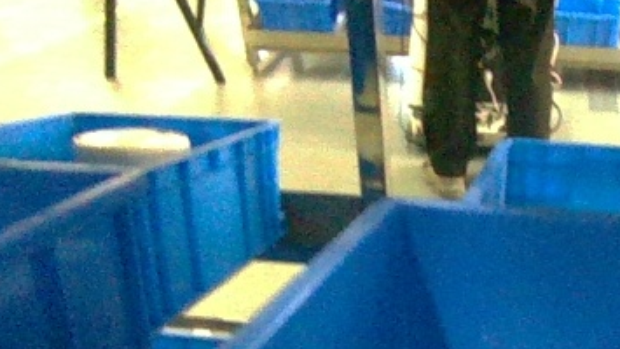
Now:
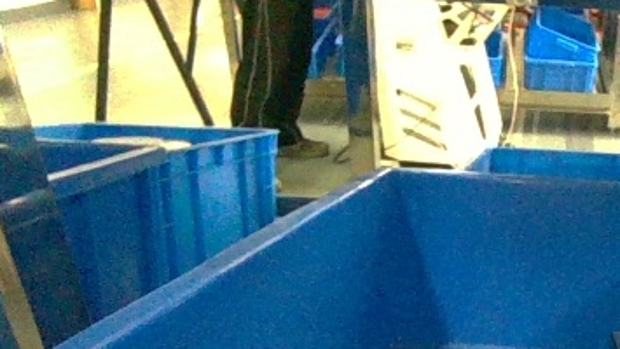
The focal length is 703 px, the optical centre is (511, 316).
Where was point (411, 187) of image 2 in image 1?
[422, 225]
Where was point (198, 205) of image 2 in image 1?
[191, 219]
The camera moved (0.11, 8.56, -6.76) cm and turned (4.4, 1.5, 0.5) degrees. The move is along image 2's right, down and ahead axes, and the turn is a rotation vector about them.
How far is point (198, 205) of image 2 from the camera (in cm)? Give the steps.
Same point in image 1: (191, 219)
Lens distortion: small
Corrected for the turn = (191, 219) rotated by (-4.4, -1.5, -0.5) degrees = (170, 276)
Parallax in y = 276 - 205 = 71 px
Pixels from centre = 276 - 316 = -40 px
Depth = (focal length * move down - pixels from centre * move ahead) / parallax = (703 * 8.56 - (-40) * (-6.76)) / 71 = (6017.68 - 270.4) / 71 = 5747.28 / 71 = 80.9 cm
